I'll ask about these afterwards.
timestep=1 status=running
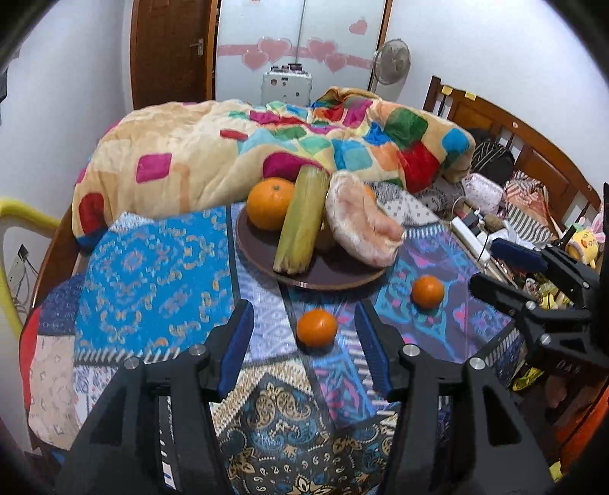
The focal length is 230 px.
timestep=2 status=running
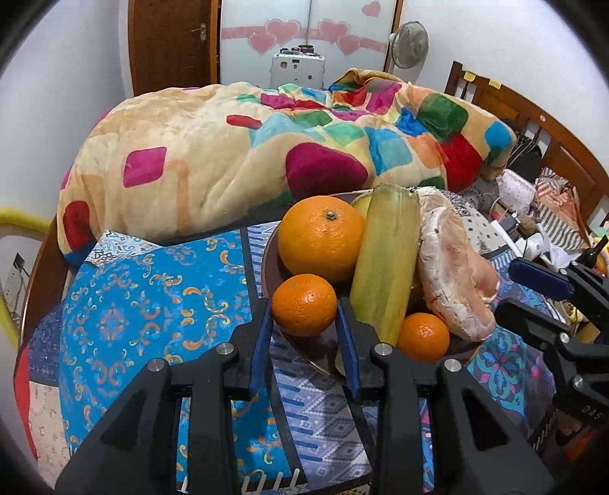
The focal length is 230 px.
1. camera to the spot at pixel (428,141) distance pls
~19 inches
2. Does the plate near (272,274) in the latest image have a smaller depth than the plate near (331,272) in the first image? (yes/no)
yes
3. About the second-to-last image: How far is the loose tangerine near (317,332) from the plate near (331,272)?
~3 inches
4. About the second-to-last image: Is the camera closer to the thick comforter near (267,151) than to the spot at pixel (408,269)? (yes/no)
no
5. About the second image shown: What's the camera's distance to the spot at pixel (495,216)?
~23 inches
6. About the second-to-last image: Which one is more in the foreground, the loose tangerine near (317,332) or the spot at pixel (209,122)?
the loose tangerine near (317,332)
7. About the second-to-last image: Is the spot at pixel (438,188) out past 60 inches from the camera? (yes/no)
no
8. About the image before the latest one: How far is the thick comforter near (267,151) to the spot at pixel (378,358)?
~18 inches
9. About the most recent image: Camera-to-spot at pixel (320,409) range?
~5 inches
